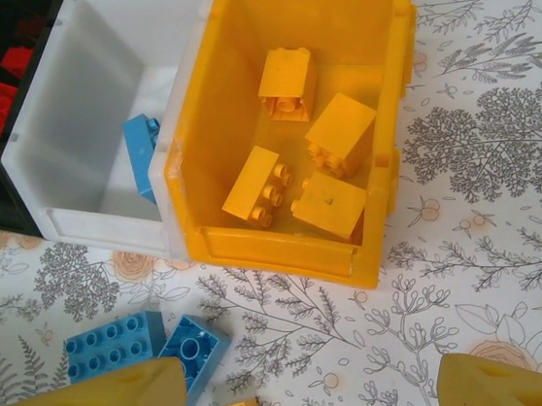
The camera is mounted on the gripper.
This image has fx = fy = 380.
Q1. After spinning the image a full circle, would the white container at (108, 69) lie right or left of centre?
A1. Left

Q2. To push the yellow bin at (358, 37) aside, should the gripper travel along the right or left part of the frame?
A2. Right

